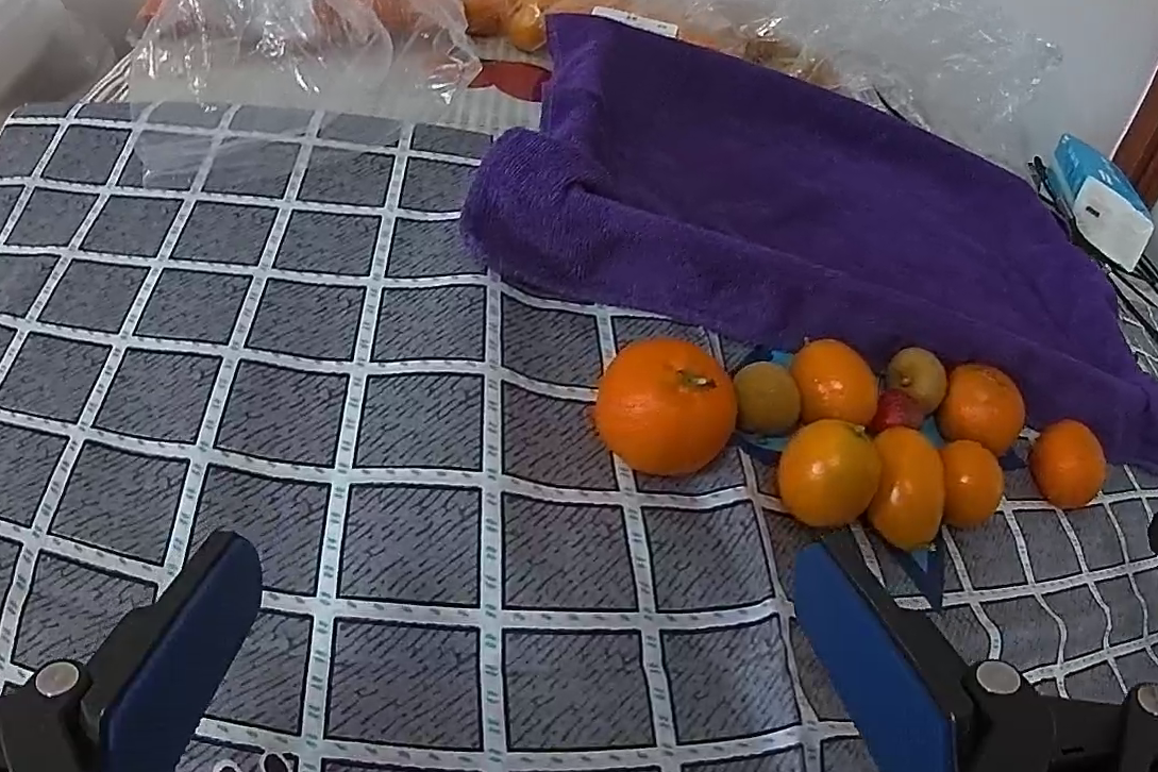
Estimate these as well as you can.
Q: For a two-finger grasp, how wide is the bigger orange at pixel x=666, y=400 (mm)?
A: 41 millimetres.
Q: Please estimate how far the purple towel at pixel x=689, y=183 lies from the bigger orange at pixel x=666, y=400. (in mm)
A: 162 millimetres.
